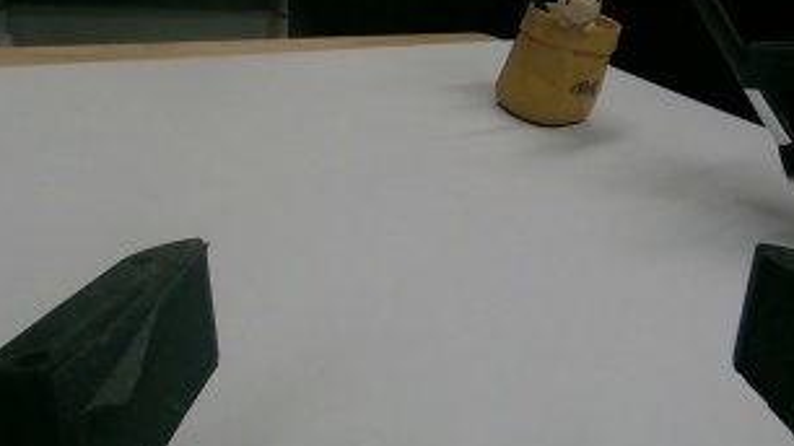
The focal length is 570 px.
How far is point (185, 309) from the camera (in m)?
0.080
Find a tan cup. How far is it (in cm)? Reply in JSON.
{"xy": [556, 60], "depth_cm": 41.2}
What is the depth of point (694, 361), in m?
0.236
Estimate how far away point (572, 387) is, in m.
0.209
